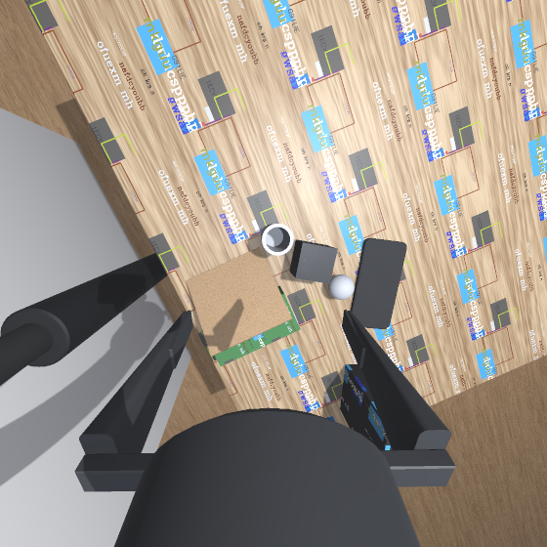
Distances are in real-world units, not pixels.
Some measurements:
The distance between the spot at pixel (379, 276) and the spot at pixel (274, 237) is 18 cm.
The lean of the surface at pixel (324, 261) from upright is 90 degrees.
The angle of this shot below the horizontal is 76 degrees.
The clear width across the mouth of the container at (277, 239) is 3 cm.
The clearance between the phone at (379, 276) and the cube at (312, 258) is 6 cm.
